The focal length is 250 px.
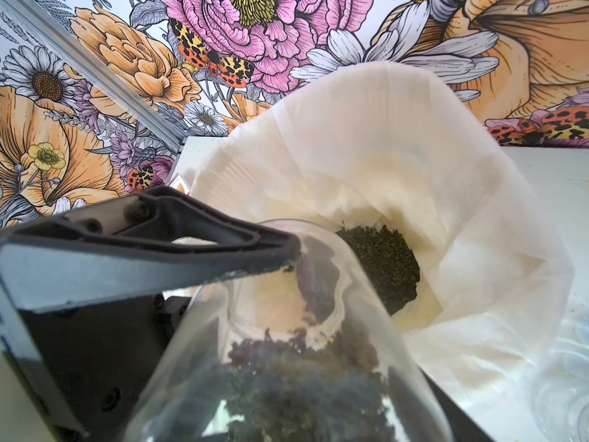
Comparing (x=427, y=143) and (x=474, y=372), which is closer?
(x=474, y=372)

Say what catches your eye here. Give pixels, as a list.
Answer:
- clear glass jar (283, 367)

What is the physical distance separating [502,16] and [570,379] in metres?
0.424

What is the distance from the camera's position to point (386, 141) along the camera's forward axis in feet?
0.892

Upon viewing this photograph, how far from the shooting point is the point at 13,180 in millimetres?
494

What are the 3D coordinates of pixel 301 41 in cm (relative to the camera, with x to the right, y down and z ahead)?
(1.0, -25.8, 39.4)

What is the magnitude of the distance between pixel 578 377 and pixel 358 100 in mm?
428

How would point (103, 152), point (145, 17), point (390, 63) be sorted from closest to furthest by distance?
point (390, 63)
point (145, 17)
point (103, 152)

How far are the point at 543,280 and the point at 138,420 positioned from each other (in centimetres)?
18.8

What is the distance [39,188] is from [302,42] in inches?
24.51

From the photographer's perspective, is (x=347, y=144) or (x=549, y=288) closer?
(x=549, y=288)

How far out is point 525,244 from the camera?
0.143m

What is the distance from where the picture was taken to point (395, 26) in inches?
13.32

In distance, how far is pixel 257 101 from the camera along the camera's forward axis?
0.549 m

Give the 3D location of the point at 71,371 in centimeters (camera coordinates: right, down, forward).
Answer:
(-7.5, 4.7, 7.9)

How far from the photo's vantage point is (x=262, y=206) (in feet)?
1.069

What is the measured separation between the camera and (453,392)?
5.18 inches

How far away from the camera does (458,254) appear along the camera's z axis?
199mm
